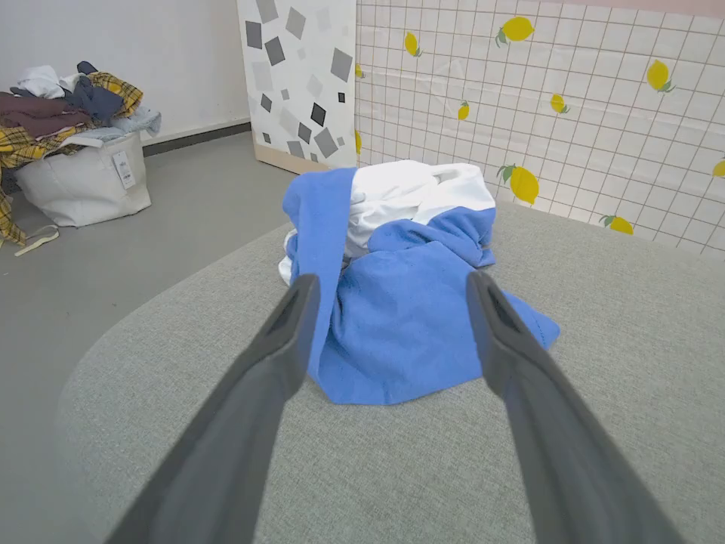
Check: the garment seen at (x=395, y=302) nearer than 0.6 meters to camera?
yes
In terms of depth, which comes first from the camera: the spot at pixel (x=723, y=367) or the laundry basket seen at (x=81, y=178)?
the spot at pixel (x=723, y=367)
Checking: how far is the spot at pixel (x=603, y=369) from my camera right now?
0.265 meters
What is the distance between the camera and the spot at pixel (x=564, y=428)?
0.062 meters
